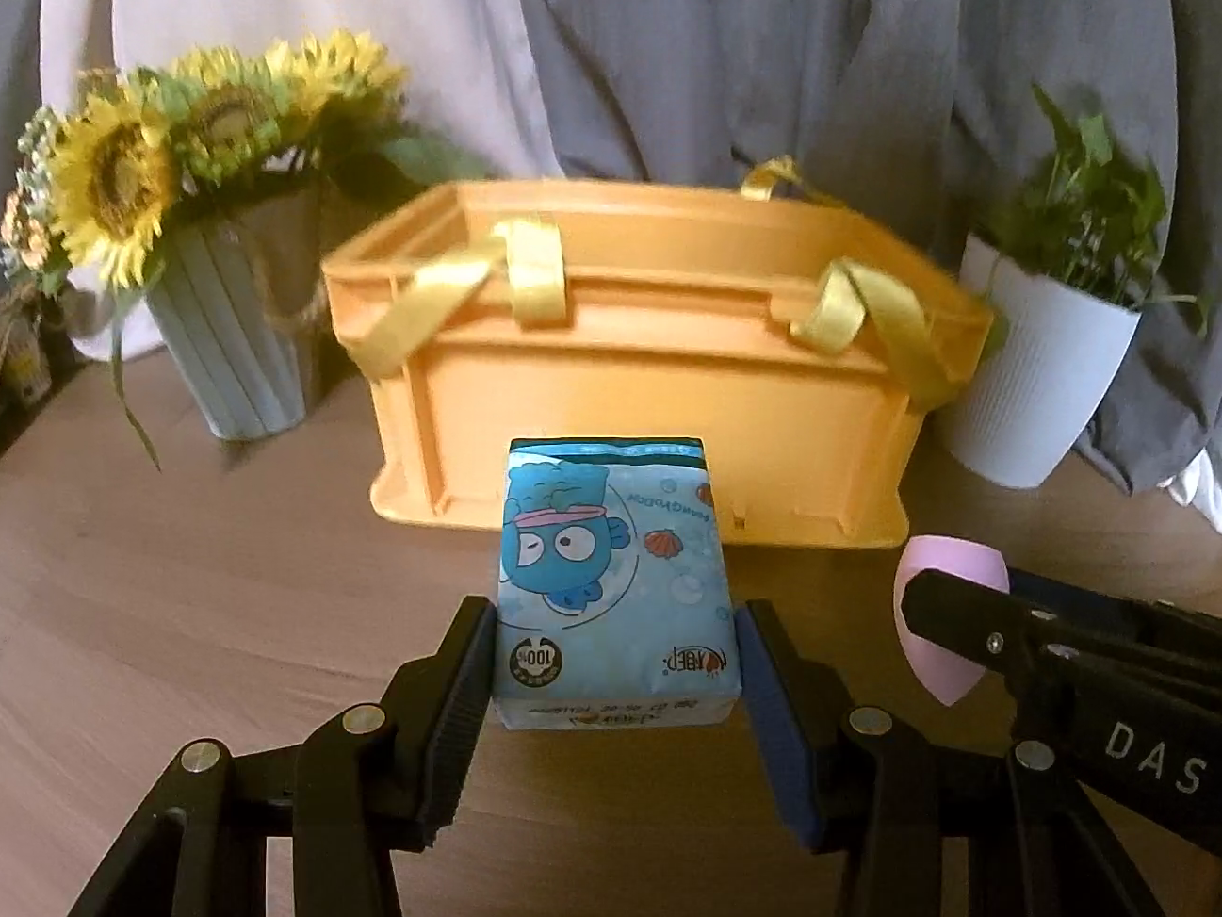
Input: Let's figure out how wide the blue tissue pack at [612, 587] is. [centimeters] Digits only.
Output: 4.8
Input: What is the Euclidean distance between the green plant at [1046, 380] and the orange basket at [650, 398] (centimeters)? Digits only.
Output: 25.6
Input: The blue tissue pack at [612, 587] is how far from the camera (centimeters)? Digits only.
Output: 11.6
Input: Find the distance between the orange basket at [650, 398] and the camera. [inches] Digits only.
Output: 9.6
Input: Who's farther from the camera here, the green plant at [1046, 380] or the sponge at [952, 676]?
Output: green plant
